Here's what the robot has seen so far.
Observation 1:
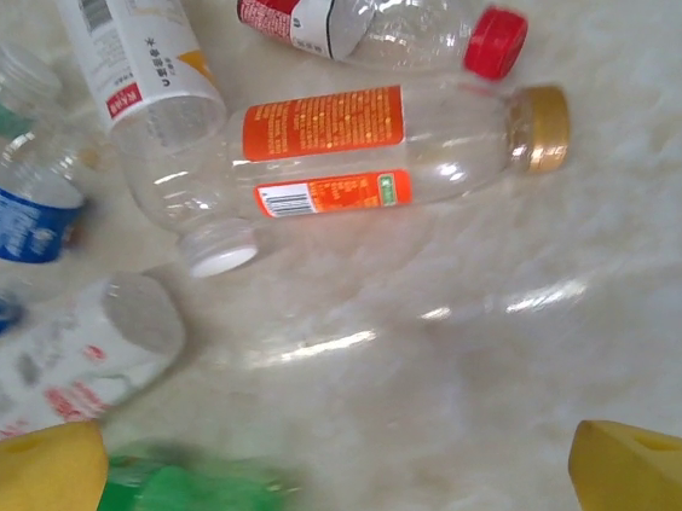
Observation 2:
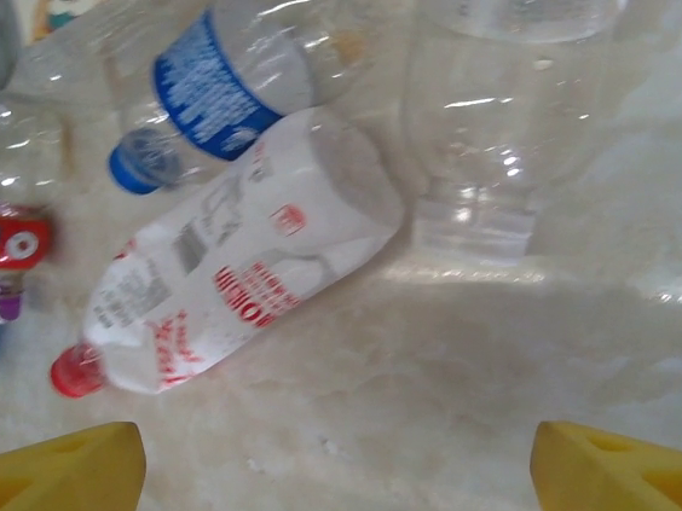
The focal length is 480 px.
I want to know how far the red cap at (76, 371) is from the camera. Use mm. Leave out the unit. 278
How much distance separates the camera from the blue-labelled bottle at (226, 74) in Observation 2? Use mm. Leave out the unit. 183
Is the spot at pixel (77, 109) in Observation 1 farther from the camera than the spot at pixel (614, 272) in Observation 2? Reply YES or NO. YES.
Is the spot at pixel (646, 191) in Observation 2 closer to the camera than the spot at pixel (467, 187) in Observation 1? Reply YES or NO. YES.
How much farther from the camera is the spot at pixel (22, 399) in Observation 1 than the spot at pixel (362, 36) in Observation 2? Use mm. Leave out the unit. 74
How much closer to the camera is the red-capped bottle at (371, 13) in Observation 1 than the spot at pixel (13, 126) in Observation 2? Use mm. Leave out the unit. 65
